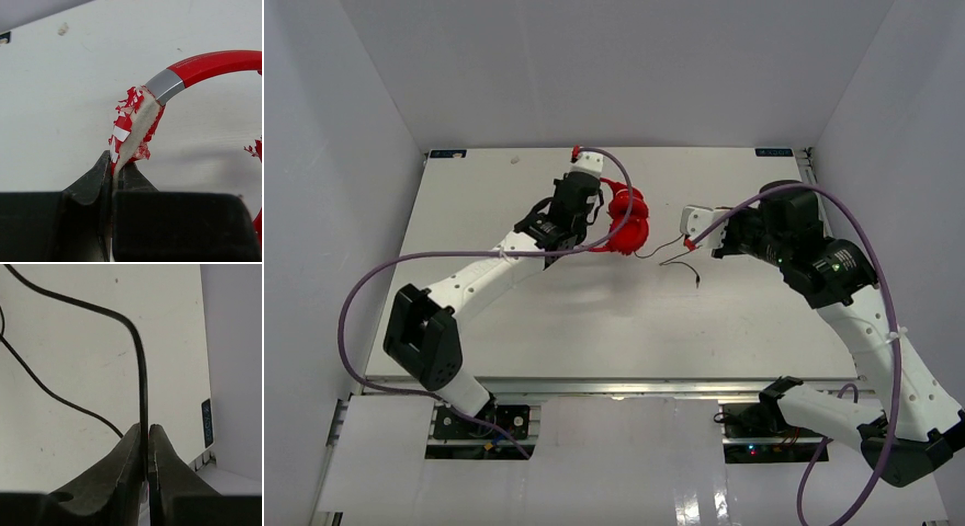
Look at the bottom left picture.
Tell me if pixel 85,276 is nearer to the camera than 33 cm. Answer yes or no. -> no
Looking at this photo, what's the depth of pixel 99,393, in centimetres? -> I'd estimate 54.0 cm.
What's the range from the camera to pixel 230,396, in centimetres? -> Depth: 73.1 cm.
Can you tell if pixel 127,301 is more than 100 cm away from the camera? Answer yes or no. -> no
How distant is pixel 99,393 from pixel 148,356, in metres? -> That's roughly 0.117 m.
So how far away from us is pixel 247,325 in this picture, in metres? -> 0.642 m from the camera.
